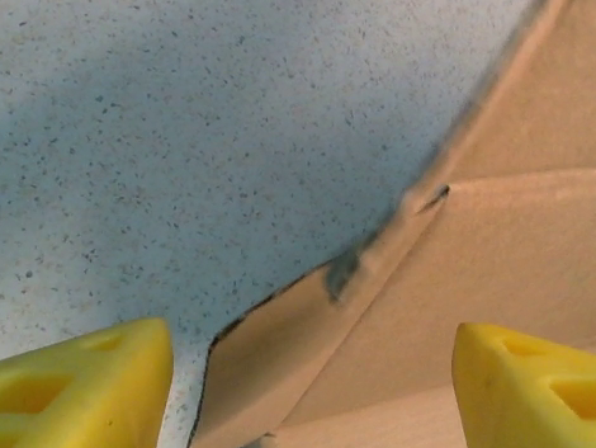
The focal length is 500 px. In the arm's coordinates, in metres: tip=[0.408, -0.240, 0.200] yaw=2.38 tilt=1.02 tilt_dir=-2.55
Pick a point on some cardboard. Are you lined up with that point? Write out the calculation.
Cardboard: at (556, 221)
Where the gripper would land if lowered straight down: (196, 404)
Error right in the image ≈ 0.060 m
Error up in the image ≈ 0.031 m
Image right, in the arm's axes = (cos(yaw), sin(yaw)) = (cos(2.38), sin(2.38)) = (-0.724, 0.690)
Image up, in the arm's axes = (-sin(yaw), cos(yaw)) = (-0.690, -0.724)
Move = error right × image right + error up × image up = 0.060 × (-0.724, 0.690) + 0.031 × (-0.690, -0.724) = (-0.065, 0.019) m
Target = tip + move = (0.408, -0.240) + (-0.065, 0.019) = (0.343, -0.221) m
Distance to move = √((-0.065)² + 0.019²) = 0.068 m
Lined up (within 0.02 m)? 0.068 ≥ 0.02, so no
